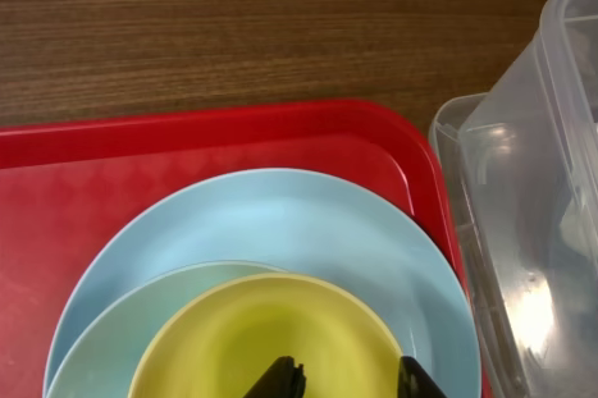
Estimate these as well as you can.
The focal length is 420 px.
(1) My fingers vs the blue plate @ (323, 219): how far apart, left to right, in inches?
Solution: 0.5 inches left
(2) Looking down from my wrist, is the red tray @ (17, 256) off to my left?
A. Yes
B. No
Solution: A.
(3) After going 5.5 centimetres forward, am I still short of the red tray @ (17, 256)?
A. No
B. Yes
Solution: B.
